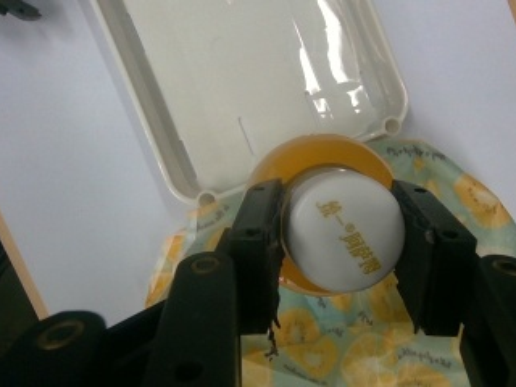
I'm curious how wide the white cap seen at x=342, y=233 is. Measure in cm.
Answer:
Maybe 3.1 cm.
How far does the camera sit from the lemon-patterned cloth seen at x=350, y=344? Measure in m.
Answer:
Its depth is about 0.265 m.
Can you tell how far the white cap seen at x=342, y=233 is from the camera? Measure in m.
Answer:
Close to 0.090 m.
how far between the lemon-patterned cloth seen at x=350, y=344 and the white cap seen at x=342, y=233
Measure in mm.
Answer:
They're about 205 mm apart.
